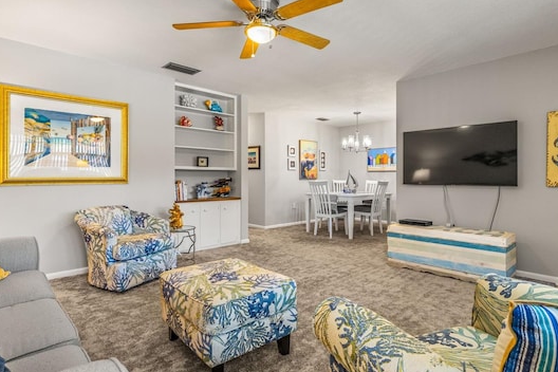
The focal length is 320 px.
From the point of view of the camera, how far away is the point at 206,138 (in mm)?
5191

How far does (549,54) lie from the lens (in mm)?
3291

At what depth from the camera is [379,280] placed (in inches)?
131

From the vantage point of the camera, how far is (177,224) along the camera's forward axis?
3.94 meters

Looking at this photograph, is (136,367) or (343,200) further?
(343,200)

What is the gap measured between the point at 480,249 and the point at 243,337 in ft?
8.90

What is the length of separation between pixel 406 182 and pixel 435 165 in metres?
0.46

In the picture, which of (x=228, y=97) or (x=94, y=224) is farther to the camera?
(x=228, y=97)

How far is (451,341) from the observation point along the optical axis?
1.26 metres

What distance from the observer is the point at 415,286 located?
3.12 meters

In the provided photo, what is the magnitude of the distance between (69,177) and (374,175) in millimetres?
6175

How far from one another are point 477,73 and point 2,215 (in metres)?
5.42

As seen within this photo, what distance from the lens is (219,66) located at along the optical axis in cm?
386

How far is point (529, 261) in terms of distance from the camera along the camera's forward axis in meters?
3.46

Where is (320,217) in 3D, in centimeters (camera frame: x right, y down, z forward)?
(78, 58, 594)

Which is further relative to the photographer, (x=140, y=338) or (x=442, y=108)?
(x=442, y=108)

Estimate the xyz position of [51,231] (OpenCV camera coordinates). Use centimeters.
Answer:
(-244, 49, 343)

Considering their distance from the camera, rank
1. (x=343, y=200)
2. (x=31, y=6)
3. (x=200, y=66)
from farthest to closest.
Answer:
(x=343, y=200) > (x=200, y=66) > (x=31, y=6)

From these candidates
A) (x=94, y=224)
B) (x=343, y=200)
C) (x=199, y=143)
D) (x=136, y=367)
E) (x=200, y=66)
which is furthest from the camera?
(x=343, y=200)

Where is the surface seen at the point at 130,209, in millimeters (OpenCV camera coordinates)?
(-1807, 287, 3884)

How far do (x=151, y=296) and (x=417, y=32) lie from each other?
11.3 feet

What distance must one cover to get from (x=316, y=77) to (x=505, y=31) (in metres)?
2.12

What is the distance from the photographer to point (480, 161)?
146 inches
